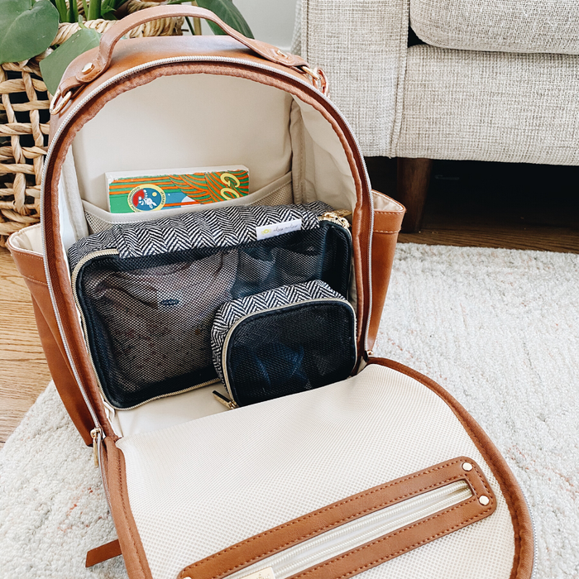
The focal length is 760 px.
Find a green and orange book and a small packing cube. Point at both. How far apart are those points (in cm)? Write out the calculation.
Green and orange book: pixel (174, 188), depth ≈ 65.4 cm
Small packing cube: pixel (284, 342), depth ≈ 61.4 cm
Offset across the image ≈ 16.0 cm
Depth offset = 65.4 - 61.4 = 4.0 cm
Distance = sqrt(offset across the image^2 + depth offset^2) = sqrt(16.0^2 + 4.0^2) = 16.5 cm
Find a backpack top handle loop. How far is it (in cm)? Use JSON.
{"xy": [157, 15], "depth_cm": 52.1}
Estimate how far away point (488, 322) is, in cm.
78.7
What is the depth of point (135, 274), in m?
0.590
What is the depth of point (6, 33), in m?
0.727
